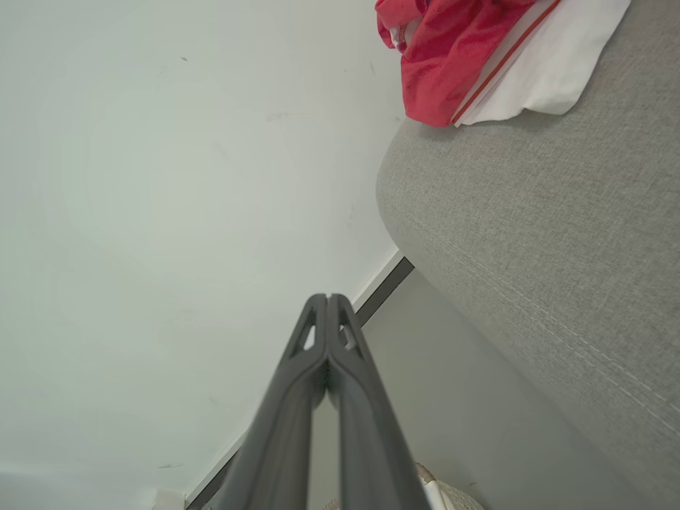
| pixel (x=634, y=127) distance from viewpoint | 17 cm |
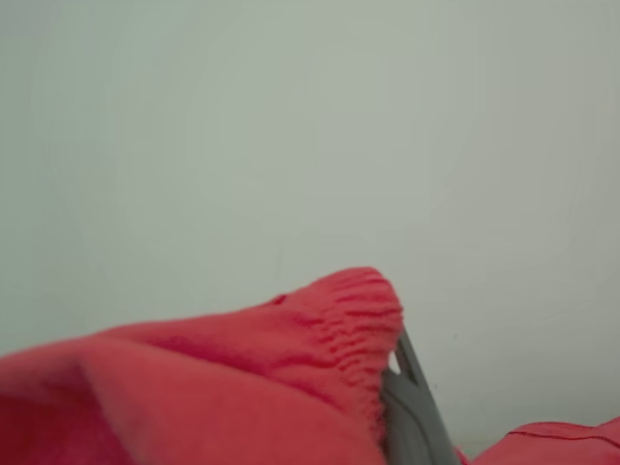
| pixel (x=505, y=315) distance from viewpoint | 57 cm |
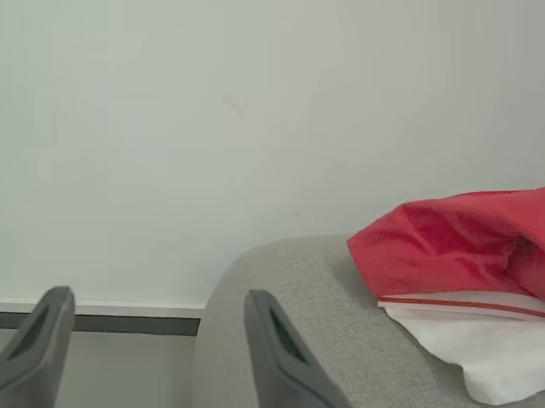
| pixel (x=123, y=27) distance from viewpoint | 58 cm |
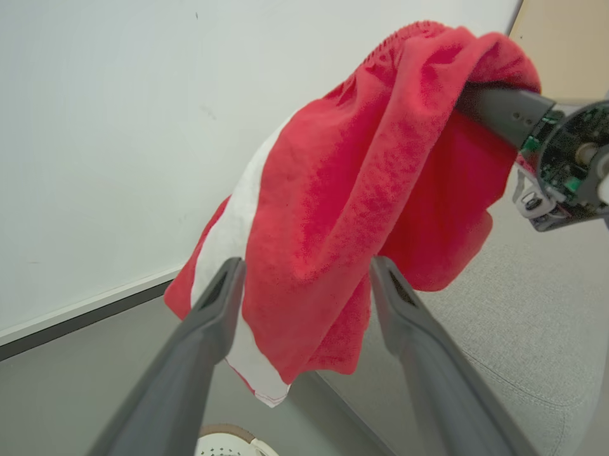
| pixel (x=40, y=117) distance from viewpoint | 45 cm |
